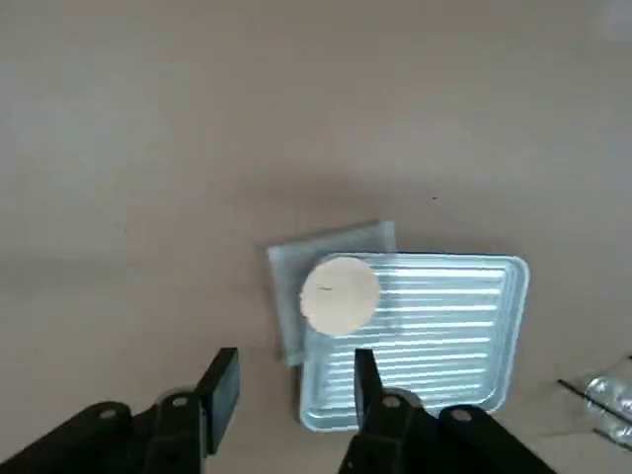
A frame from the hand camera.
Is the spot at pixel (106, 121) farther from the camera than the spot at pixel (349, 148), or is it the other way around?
Farther: the spot at pixel (349, 148)
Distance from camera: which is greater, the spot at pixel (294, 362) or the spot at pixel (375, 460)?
It would be the spot at pixel (294, 362).
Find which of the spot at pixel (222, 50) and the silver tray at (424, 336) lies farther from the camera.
The more distant is the silver tray at (424, 336).
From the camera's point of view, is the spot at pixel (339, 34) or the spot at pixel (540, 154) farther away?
It's the spot at pixel (540, 154).
